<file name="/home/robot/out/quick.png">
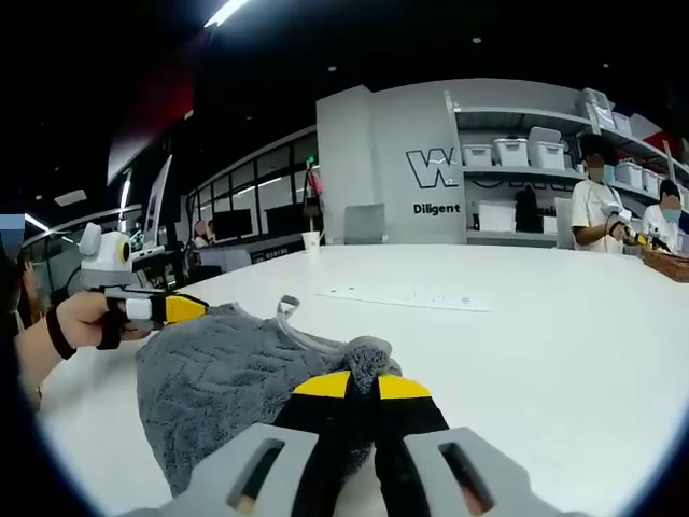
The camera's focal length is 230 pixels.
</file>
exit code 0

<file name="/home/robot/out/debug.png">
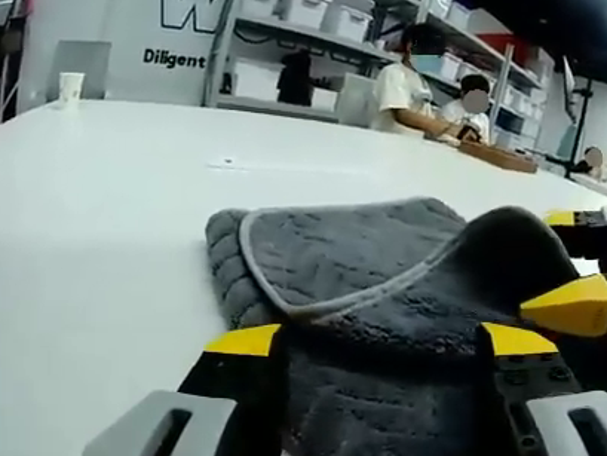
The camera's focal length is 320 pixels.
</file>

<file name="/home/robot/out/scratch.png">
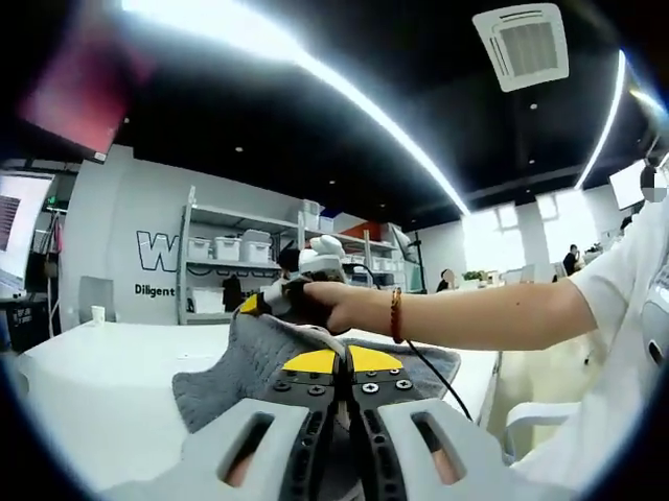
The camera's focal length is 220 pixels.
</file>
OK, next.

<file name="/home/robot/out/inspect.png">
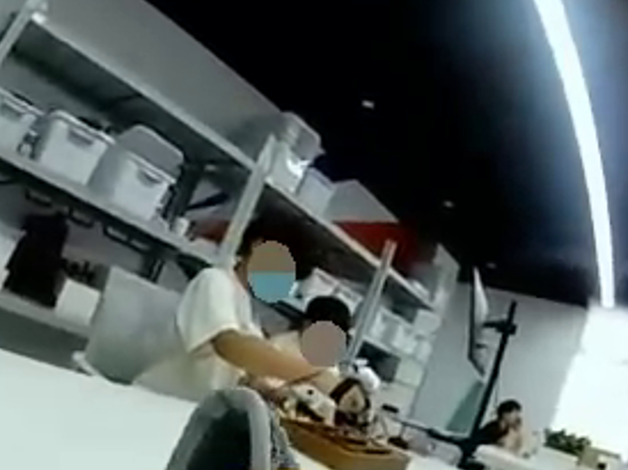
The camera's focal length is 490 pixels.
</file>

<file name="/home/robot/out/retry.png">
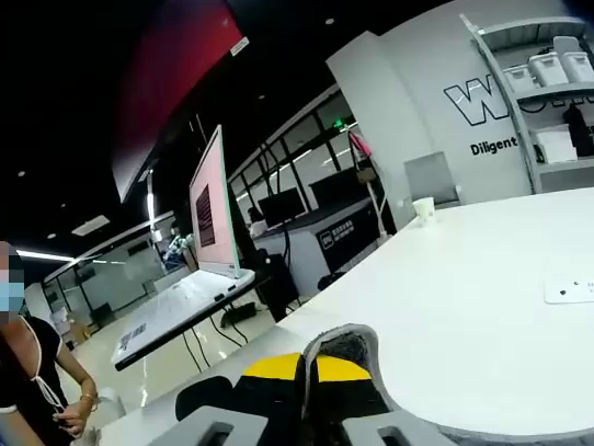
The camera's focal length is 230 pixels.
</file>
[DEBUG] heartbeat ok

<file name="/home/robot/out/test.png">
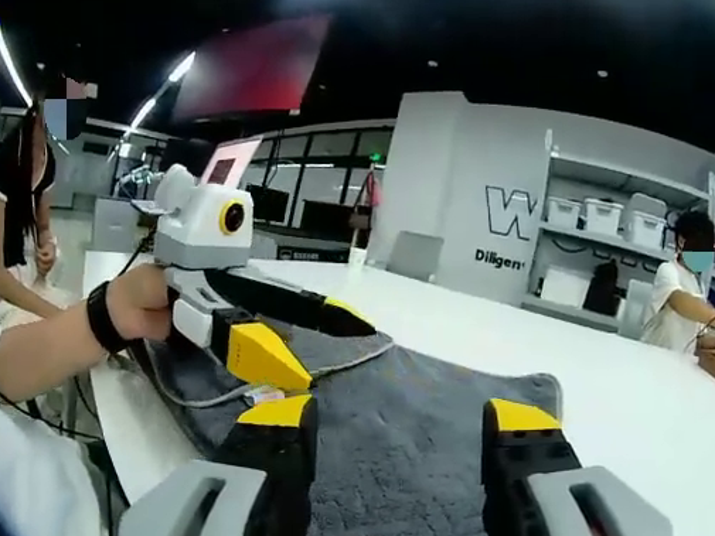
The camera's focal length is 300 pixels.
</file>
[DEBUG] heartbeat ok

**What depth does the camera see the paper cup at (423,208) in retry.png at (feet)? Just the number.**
2.1

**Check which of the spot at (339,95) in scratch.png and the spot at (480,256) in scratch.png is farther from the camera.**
spot at (480,256) in scratch.png

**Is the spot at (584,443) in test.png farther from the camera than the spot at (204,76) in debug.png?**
no

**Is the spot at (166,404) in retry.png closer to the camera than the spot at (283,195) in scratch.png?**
yes

